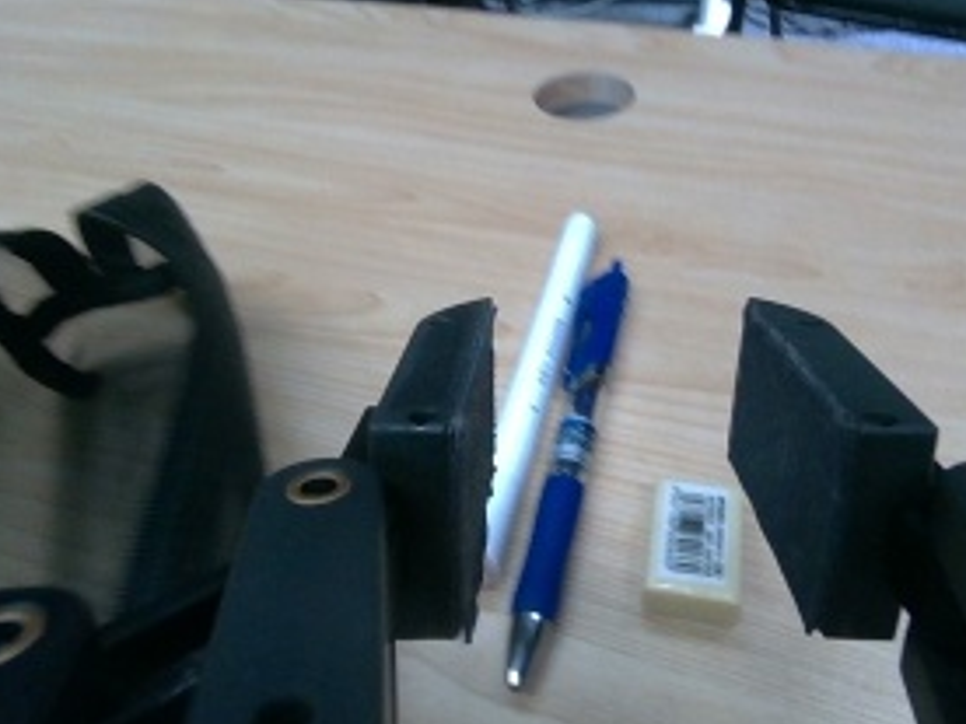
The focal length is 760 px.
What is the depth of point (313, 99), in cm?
38.8
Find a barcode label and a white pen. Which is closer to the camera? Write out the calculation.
Barcode label: at (694, 557), depth ≈ 18.1 cm
White pen: at (544, 348), depth ≈ 23.5 cm
Compare the depths: 18.1 < 23.5
Closer: barcode label
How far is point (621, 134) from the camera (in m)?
0.345
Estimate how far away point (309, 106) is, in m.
0.382
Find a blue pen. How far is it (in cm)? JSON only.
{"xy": [600, 302], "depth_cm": 25.1}
